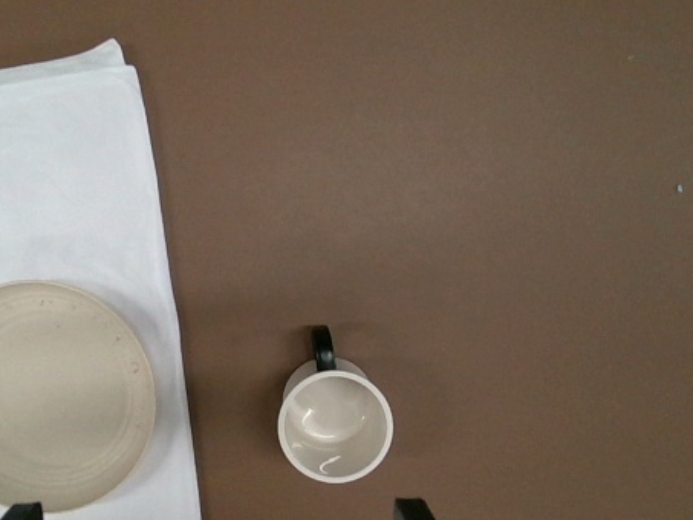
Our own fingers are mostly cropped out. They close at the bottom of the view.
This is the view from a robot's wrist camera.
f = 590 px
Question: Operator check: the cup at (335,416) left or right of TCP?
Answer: right

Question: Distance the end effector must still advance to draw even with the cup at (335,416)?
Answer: 39.5 centimetres

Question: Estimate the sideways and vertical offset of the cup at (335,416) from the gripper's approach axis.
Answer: 8.8 centimetres right, then 10.3 centimetres down

